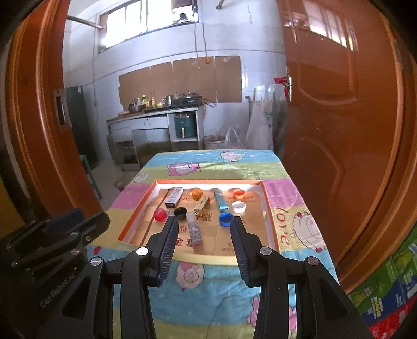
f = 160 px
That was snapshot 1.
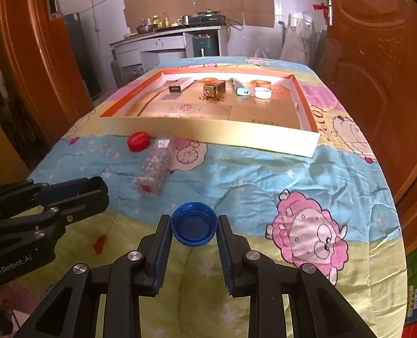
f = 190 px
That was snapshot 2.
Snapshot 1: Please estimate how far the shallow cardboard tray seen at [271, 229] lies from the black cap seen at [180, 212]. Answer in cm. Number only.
19.7

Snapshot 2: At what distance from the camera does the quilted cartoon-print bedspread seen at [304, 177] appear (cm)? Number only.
17.1

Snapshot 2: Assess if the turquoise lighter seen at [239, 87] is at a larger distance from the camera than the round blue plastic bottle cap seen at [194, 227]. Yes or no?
yes

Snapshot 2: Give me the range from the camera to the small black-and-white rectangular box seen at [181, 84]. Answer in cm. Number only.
33.1

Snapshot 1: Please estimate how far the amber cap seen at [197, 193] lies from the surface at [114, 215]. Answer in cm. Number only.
23.2

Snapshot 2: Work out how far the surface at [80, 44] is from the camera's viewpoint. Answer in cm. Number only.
169.8

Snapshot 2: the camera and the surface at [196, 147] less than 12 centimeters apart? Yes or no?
no

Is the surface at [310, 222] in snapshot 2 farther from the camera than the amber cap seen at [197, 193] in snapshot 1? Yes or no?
no

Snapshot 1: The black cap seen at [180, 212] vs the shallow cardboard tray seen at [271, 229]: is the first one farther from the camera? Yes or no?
yes

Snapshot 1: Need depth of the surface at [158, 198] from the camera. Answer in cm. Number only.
42.0

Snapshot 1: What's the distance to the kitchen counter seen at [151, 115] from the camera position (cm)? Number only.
159.3

